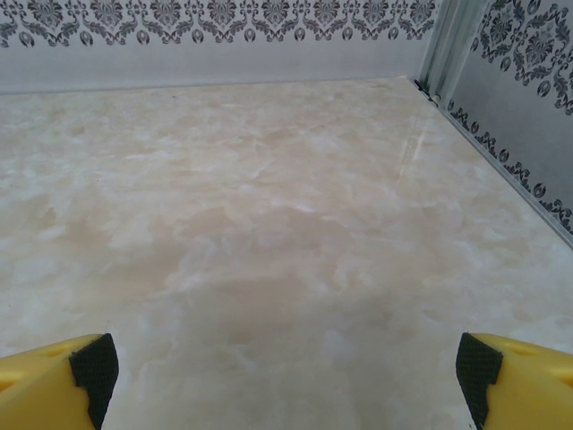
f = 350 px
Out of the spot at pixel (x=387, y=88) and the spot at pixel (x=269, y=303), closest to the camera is the spot at pixel (x=269, y=303).
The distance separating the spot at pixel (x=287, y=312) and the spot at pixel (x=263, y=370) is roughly 36 mm.
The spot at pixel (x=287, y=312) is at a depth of 205 mm.
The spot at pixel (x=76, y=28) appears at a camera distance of 361 mm.
